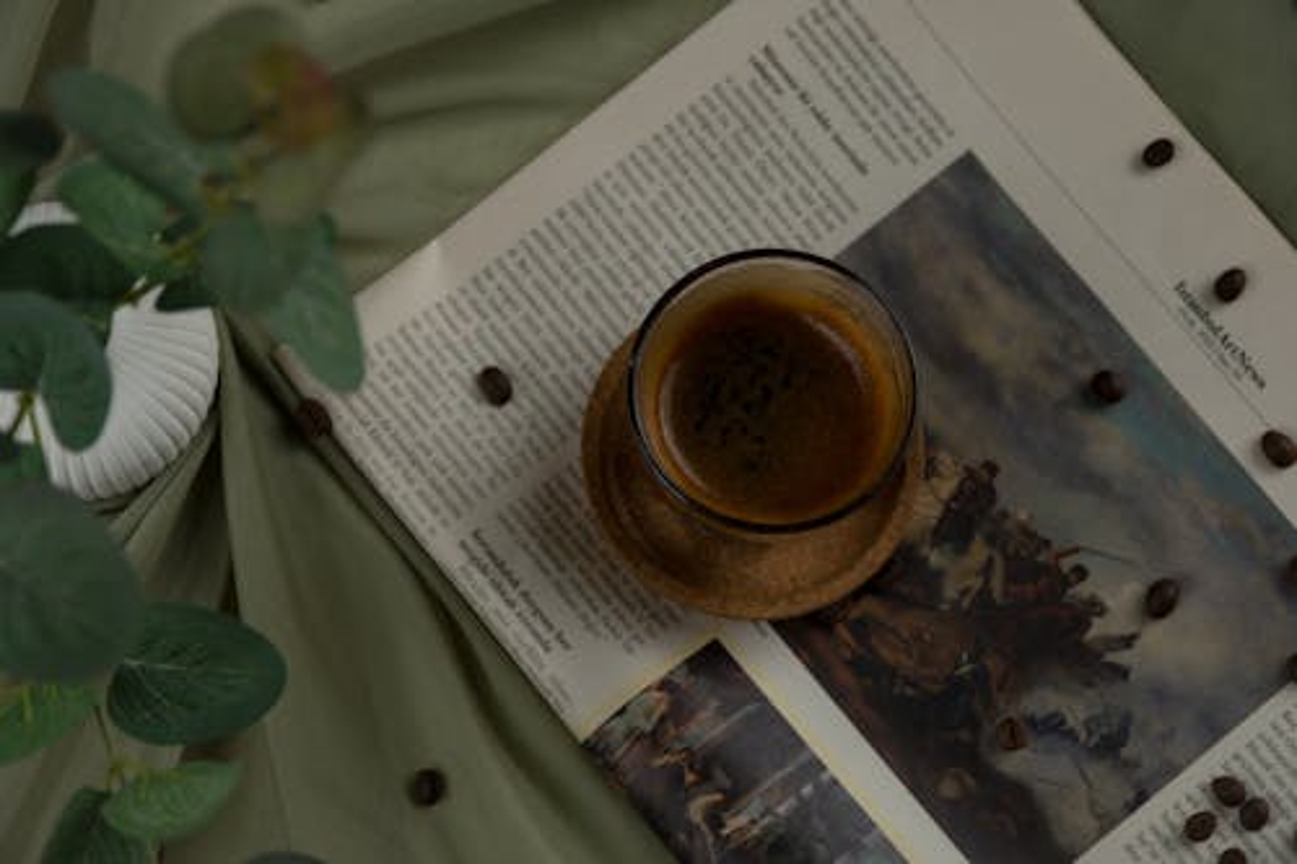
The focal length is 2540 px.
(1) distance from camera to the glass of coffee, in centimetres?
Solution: 73.1 cm.
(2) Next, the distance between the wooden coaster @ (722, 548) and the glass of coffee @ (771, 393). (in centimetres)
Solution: Straight line: 4.7 cm.
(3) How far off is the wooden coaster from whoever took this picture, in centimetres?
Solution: Close to 72.8 cm.
